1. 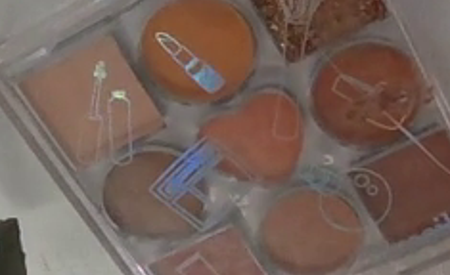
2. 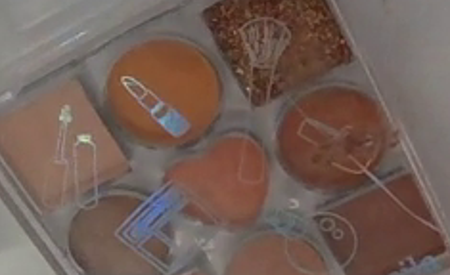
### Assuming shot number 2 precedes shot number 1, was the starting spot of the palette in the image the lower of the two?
yes

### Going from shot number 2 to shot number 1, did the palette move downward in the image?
no

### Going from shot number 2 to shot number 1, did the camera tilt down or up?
down

